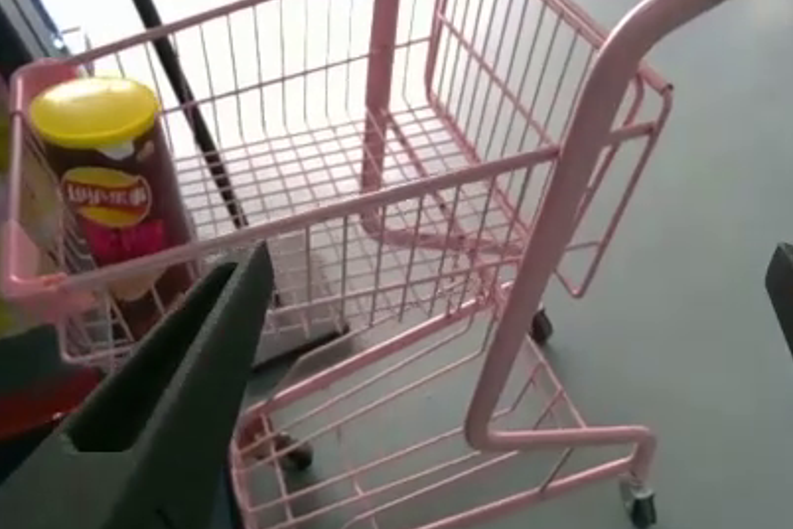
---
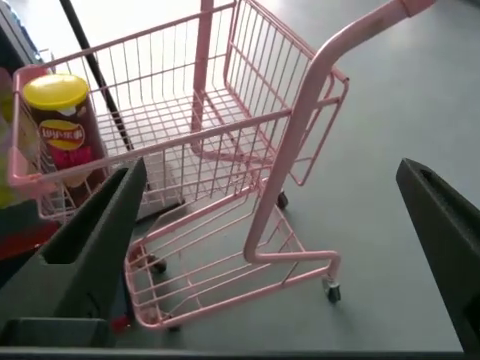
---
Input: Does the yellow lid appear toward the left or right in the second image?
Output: Left
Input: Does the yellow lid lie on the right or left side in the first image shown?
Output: Left
